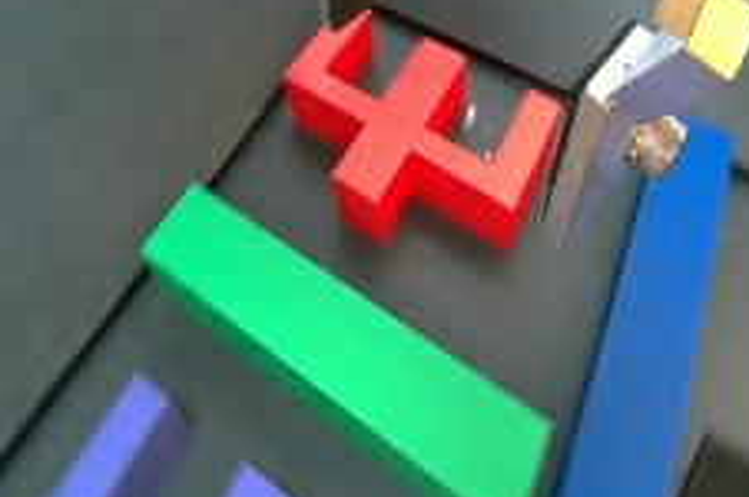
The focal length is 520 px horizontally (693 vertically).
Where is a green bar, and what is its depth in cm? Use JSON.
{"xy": [472, 448], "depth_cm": 20.5}
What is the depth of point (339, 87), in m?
0.31
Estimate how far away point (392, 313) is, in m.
0.28
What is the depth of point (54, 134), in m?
0.26
